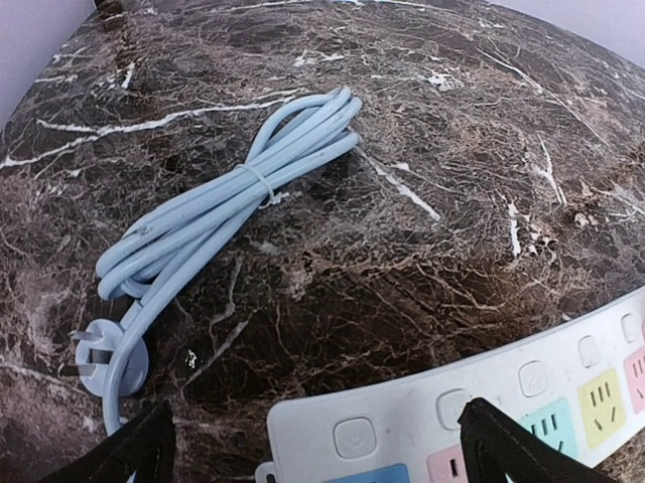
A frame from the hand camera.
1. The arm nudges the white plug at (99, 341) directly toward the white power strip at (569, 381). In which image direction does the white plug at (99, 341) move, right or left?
right
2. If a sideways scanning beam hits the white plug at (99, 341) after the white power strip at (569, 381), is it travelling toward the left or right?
left
